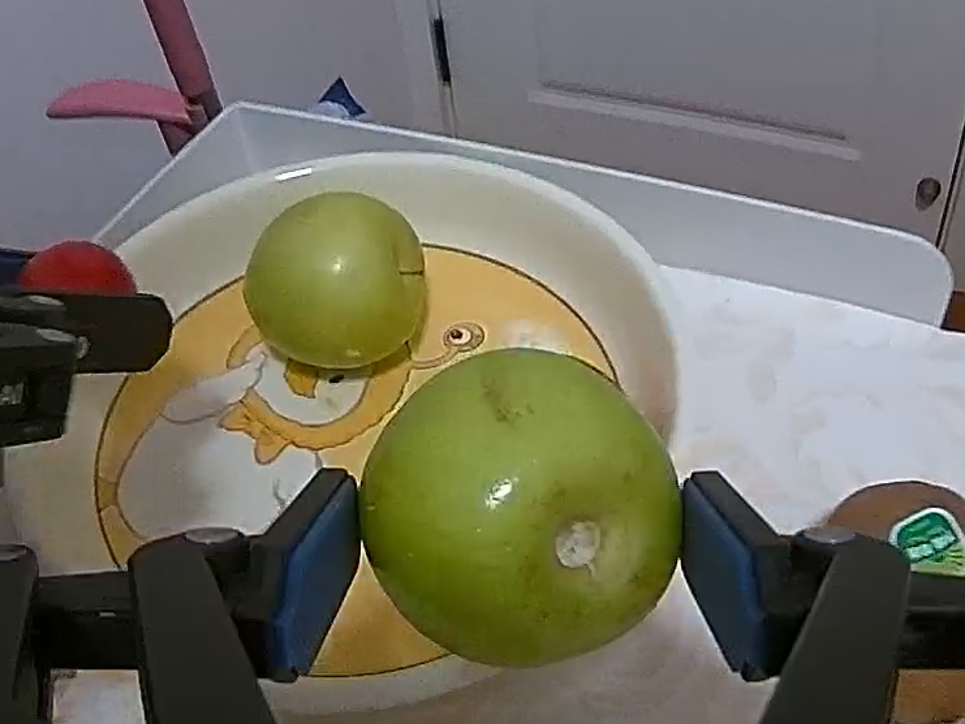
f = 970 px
A list of the two items meant to run from right to left was accidentally written left to right. Which item heads that mistaken list, the smaller apple @ (332, 276) or the green apple @ (520, 509)?
Answer: The smaller apple.
Suppose the lens is sharp at the distance of the smaller apple @ (332, 276). Is the green apple @ (520, 509) blurry from being behind the focus or in front of the focus?
Answer: In front of the focus.
Leaving out the nearer of the green apple @ (520, 509) and the smaller apple @ (332, 276) to the camera, is the smaller apple @ (332, 276) the one left?
Answer: Yes.
Split the photo with one vertical cut so the green apple @ (520, 509) and the smaller apple @ (332, 276) land in different parts: is the green apple @ (520, 509) in the right or left part?
Answer: Right.
